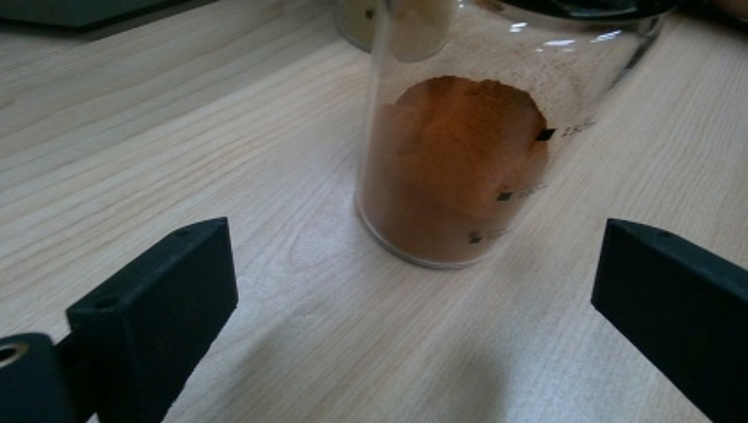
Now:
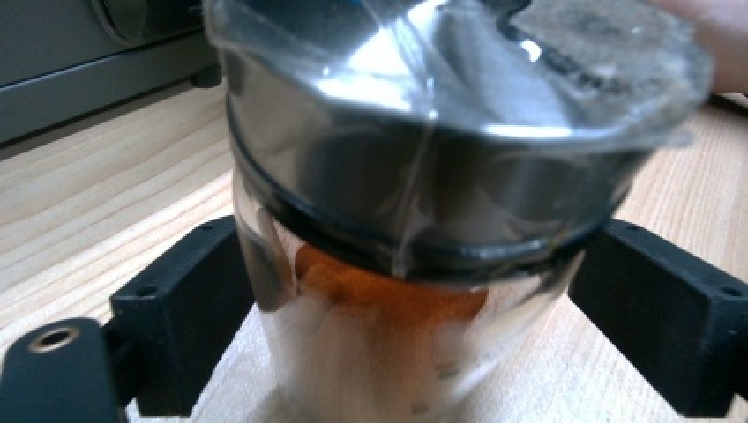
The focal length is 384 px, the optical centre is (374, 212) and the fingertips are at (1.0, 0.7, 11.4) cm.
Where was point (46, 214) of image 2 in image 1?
[143, 86]
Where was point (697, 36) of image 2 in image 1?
out of view
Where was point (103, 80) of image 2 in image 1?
out of view
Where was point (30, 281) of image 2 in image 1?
[142, 136]
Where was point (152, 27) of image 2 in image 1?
out of view
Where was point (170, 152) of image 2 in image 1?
[241, 43]
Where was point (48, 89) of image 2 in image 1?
out of view
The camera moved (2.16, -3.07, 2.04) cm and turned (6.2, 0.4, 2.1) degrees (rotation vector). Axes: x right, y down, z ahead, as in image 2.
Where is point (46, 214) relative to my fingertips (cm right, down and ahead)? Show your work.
Same point in image 1: (143, 86)
Lens distortion: small
Without the rotation = (143, 86) rotated by (-6.2, -0.4, -2.1) degrees = (142, 138)
Shift in x = 142 − 46 = 96 px
Pixels from centre = 142 − 374 = -232 px
Depth = (focal length × move right − pixels from centre × move ahead) / shift = (384 × 2.16 − (-232) × 2.04) / 96 = (829.44 − (-473.28)) / 96 = 1302.72 / 96 = 13.6 cm
Right of the camera = (x − centre x) × depth / focal length = (46 − 374) × 13.6 / 384 = -11.6 cm
Down from the camera = (y − centre y) × depth / focal length = (214 − 212) × 13.6 / 384 = 0.1 cm
Offset = (right, down, depth) − fingertips = (-11.6, 0.1, 13.6) − (1.0, 0.7, 11.4) = (-12.6, -0.6, 2.2) cm
Would the fingertips close on that exact spot? no
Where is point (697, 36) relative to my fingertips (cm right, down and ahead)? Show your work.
Same point in image 1: out of view, so can't triangulate
Depth by eye ≈ 21.3 cm
Right of the camera ≈ 18.1 cm
Down from the camera ≈ -9.9 cm
Offset = (right, down, depth) − fingertips = (18.1, -9.9, 21.3) − (1.0, 0.7, 11.4) = (17.1, -10.6, 9.9) cm
Would the fingertips close on that exact spot? no
